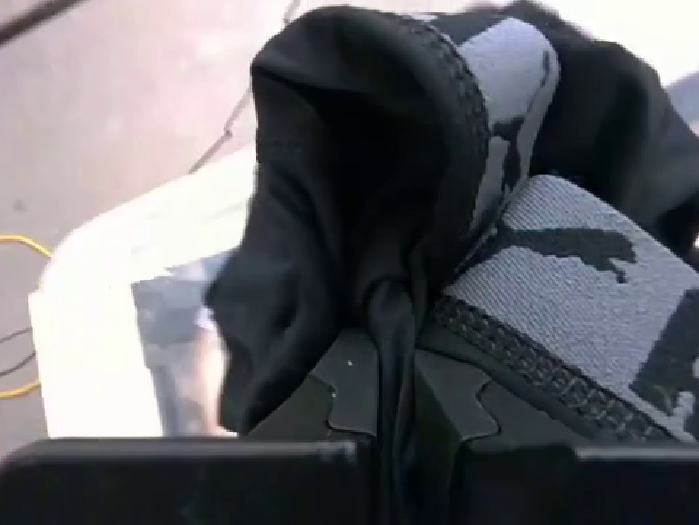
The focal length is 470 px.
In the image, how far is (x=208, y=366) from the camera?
323mm

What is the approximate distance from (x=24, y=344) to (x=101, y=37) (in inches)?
38.78

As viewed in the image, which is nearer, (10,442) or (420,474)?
(420,474)

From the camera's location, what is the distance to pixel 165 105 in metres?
1.357

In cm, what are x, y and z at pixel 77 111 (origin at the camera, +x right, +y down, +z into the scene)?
(-85.4, -47.3, 145.8)

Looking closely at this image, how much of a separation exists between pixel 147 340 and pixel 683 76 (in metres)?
0.379

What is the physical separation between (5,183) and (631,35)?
1.783m

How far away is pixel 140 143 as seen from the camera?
4.473 ft

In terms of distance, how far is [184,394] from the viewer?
1.067 ft

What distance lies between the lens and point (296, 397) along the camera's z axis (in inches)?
2.69

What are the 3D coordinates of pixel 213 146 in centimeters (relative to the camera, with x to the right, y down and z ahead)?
(-37.3, -31.6, 128.4)

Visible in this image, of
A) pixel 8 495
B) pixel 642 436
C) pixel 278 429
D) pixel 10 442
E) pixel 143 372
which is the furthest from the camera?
pixel 10 442

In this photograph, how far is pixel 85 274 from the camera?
366mm

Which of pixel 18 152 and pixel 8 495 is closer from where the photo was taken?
pixel 8 495

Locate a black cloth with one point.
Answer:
[484,190]

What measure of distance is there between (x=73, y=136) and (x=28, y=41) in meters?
0.438

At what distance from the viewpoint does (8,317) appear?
1.428m

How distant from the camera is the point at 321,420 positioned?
62 mm
